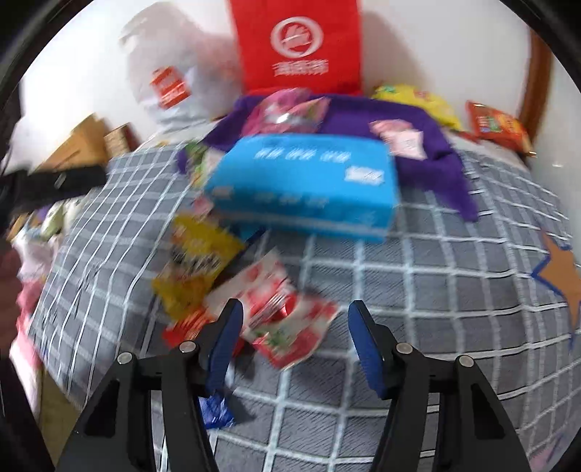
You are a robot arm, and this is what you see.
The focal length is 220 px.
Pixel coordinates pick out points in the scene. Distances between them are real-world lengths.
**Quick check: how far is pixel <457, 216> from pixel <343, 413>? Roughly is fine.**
~22 cm

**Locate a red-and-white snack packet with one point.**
<279, 318>

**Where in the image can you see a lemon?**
I don't see any lemon in this image.

